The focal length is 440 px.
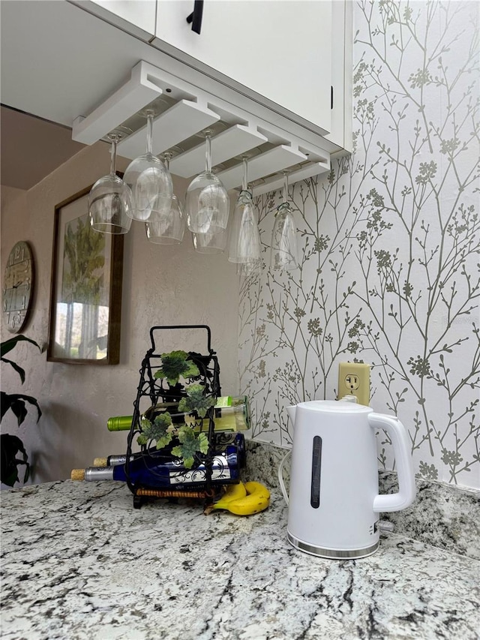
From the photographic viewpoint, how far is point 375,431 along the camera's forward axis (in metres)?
0.78

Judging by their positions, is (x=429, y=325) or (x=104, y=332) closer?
(x=429, y=325)

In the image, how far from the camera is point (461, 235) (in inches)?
31.2

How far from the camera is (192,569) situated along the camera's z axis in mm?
654

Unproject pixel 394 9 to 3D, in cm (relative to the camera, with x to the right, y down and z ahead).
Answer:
(33, -66, 93)

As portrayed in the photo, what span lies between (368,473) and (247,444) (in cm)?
45

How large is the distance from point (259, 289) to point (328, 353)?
0.29 metres

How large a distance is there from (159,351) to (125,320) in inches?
11.8

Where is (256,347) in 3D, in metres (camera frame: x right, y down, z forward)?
(0.04, 0.07, 1.18)

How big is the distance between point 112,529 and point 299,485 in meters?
0.35

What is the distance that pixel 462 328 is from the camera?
2.55ft

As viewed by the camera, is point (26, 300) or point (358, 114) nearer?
point (358, 114)

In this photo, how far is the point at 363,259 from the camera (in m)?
0.94

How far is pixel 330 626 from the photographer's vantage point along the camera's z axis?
1.73 feet

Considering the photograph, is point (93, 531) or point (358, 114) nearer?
point (93, 531)

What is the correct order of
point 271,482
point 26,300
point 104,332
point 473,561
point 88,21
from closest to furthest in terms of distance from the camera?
1. point 88,21
2. point 473,561
3. point 271,482
4. point 104,332
5. point 26,300

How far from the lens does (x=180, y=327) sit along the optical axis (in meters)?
1.03

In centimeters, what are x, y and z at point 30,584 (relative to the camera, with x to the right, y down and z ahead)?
(-29, 36, 60)

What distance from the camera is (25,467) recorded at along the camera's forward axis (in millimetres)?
2521

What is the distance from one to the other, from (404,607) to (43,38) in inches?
36.4

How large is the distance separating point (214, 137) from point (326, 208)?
1.05 ft

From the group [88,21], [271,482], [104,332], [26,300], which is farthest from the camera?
[26,300]

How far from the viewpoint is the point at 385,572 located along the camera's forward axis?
0.67 m
